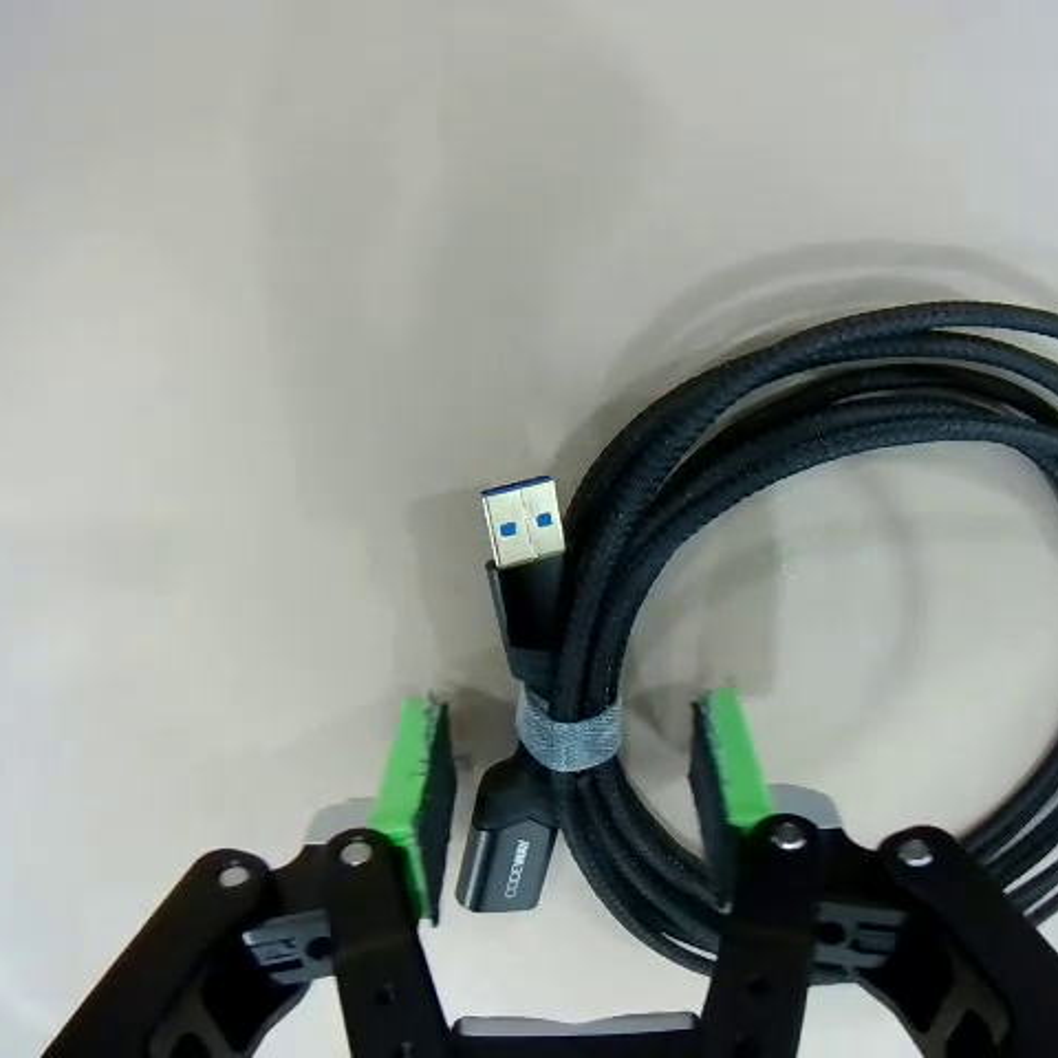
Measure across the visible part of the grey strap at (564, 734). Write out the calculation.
True size ≈ 1.9 cm
Opposite edges: (516, 728), (621, 743)
Size in pixels = sqrt((621 - 516)^2 + (743 - 728)^2) = 106 px
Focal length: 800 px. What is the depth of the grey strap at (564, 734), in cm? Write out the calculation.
Distance from the camera = focal length * true size / size in pixels = 800 * 1.9 / 106 = 14.3 cm
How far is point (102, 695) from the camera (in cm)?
15.2
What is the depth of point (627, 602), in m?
0.132
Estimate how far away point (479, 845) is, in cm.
14.6
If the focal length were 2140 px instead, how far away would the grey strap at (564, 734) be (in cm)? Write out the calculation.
Distance from the camera = focal length * true size / size in pixels = 2140 * 1.9 / 106 = 38.4 cm
